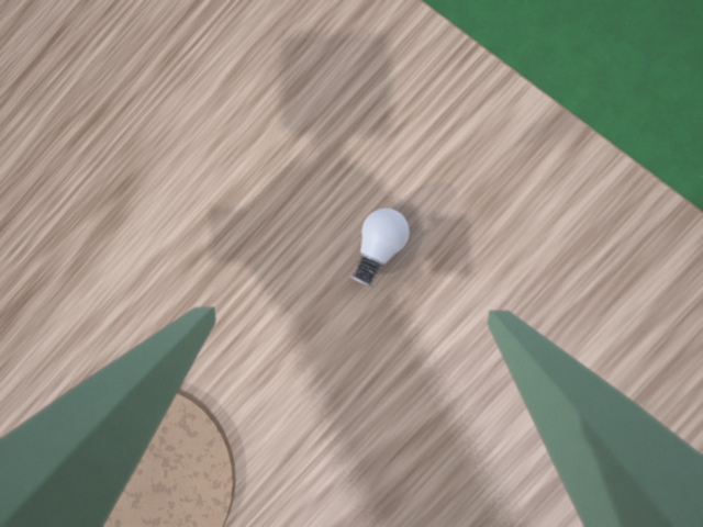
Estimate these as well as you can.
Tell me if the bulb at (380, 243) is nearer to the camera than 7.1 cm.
No.
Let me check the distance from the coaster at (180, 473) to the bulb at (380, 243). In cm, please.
Looks like 14.4 cm.
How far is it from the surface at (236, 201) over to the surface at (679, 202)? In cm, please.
Somewhere around 20.3 cm.
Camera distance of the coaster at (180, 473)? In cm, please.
It's about 18.8 cm away.
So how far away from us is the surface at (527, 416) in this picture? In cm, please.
It's about 17.4 cm away.
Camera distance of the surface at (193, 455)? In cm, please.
Roughly 18.8 cm from the viewpoint.
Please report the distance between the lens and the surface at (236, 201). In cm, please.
Its depth is about 20.2 cm.
